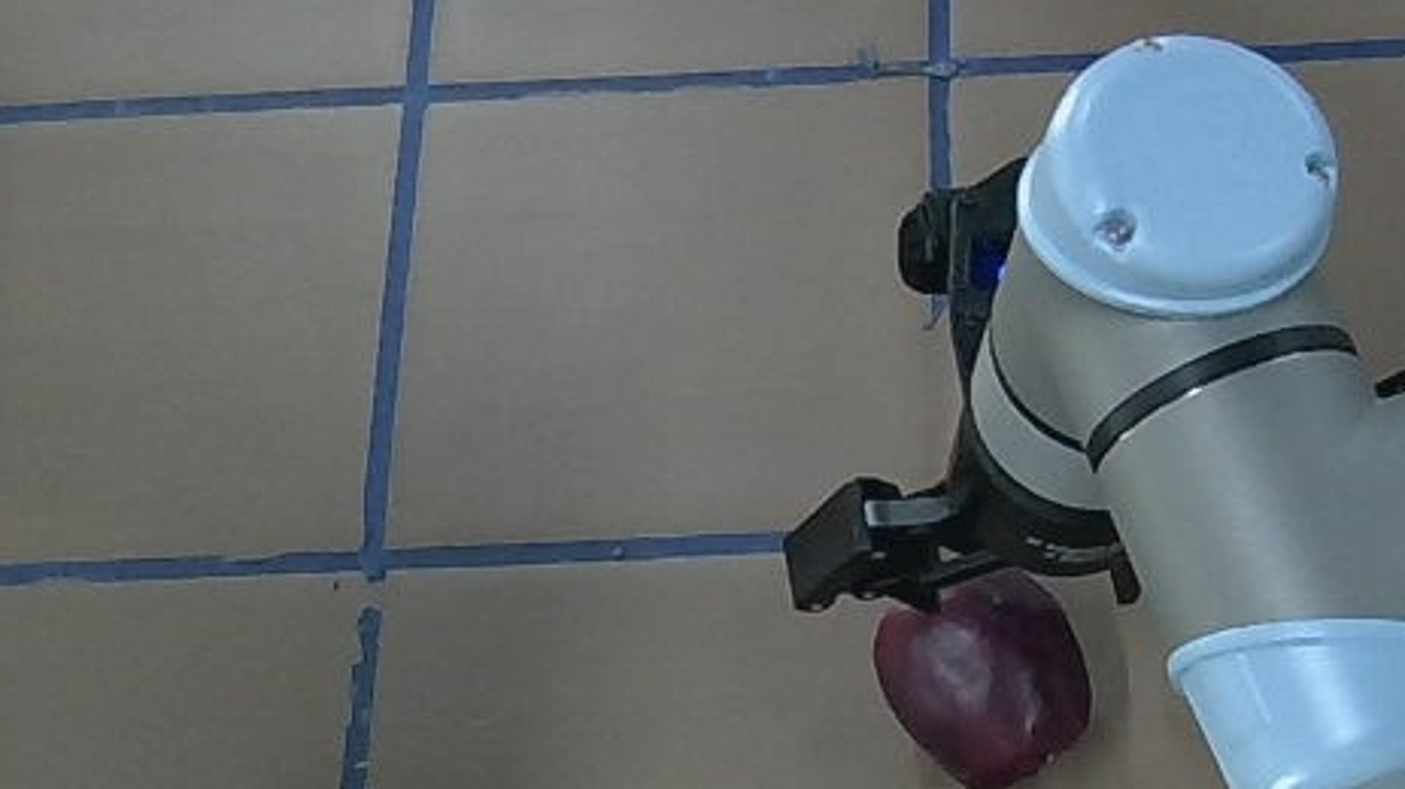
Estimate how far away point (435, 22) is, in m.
1.008
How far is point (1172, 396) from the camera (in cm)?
52.7
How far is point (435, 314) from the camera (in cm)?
94.6
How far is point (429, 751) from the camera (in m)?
0.861
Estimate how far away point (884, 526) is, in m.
0.718
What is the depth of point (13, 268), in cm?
96.7
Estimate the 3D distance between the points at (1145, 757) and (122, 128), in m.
0.562
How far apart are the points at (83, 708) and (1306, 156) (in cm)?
58.3
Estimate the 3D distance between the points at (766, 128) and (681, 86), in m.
0.047
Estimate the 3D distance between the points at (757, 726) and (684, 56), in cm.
33.6
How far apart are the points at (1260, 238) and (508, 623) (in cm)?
45.4
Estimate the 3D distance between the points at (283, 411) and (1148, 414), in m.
0.521
